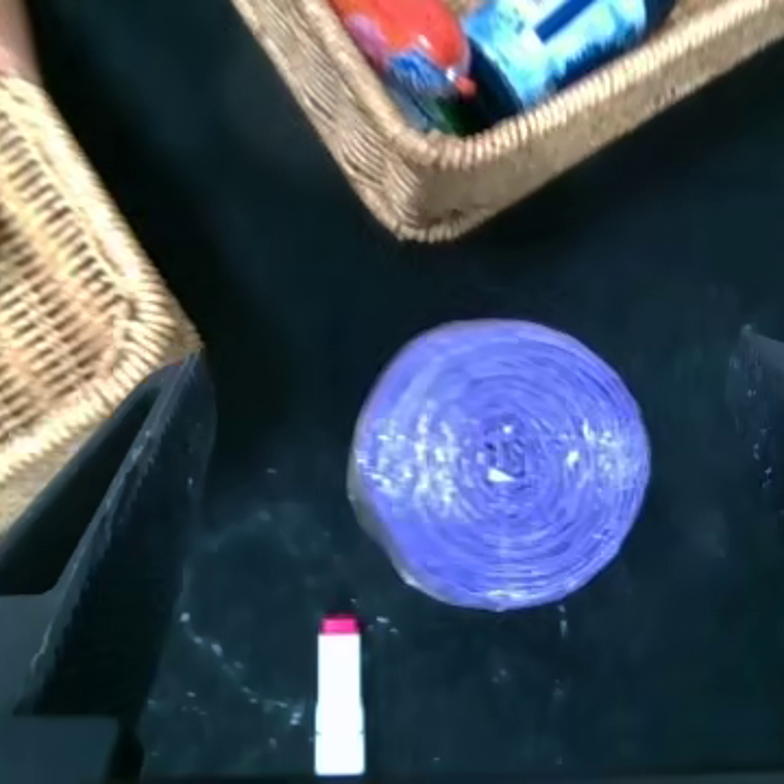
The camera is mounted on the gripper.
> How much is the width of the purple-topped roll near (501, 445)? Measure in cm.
approx. 6.2 centimeters
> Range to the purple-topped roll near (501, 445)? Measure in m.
approx. 0.149 meters
